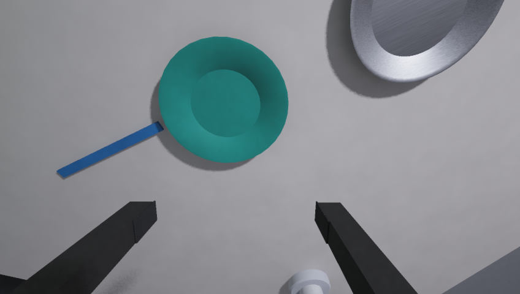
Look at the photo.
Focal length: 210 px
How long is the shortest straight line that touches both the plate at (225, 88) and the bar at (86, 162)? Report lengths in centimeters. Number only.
1.7
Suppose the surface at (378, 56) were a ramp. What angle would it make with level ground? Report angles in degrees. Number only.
24
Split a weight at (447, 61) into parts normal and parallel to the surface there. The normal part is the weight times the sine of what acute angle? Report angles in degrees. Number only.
65
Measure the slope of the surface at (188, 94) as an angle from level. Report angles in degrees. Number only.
26
